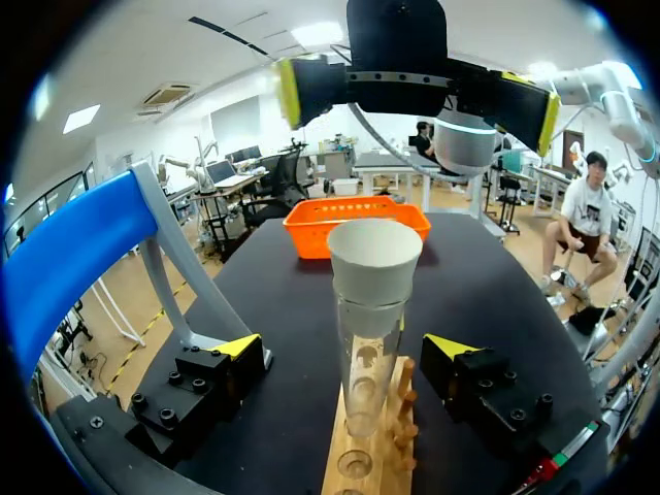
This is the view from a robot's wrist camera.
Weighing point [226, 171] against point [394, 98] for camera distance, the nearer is point [394, 98].
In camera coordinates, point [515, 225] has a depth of 7 ft.
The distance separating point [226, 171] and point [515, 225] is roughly 12 ft.
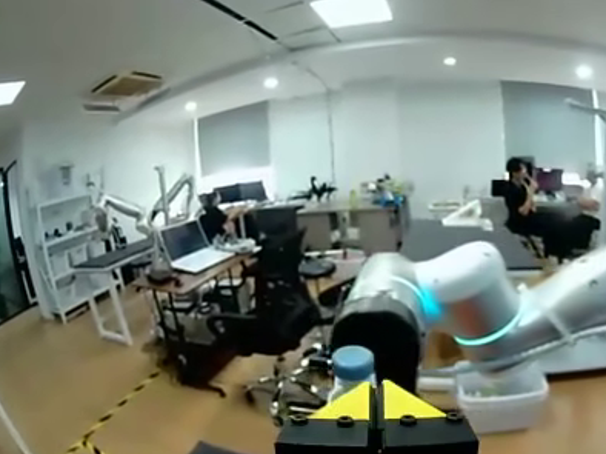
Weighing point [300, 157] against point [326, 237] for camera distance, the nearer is point [326, 237].
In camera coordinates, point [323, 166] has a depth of 17 ft.
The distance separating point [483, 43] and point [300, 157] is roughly 11 ft.
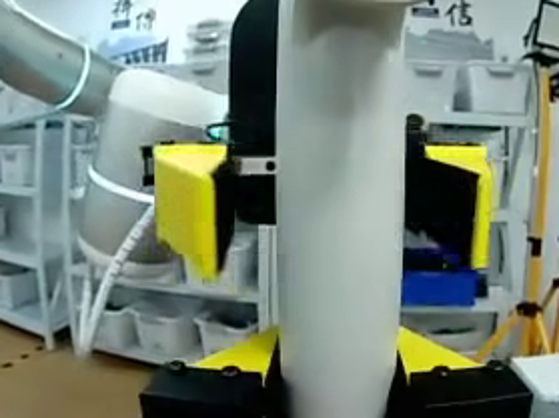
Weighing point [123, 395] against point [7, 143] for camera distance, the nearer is point [123, 395].
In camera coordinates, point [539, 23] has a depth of 4 ft.
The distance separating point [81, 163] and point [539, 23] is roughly 8 ft.
